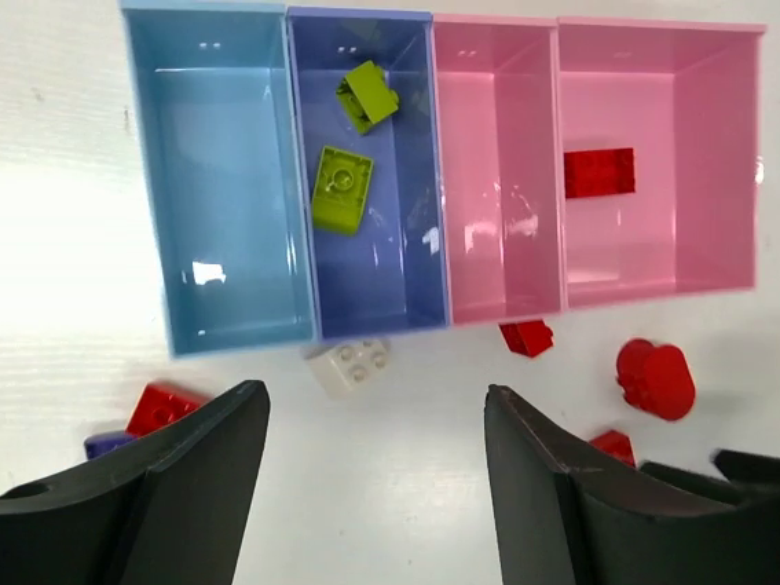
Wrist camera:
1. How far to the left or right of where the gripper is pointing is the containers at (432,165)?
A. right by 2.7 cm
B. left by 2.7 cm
A
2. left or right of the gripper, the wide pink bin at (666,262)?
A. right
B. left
A
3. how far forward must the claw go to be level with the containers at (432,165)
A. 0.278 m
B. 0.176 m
B
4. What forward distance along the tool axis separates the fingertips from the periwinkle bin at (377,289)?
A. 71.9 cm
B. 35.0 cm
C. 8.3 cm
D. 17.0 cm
D
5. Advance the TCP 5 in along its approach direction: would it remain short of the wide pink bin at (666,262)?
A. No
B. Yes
B
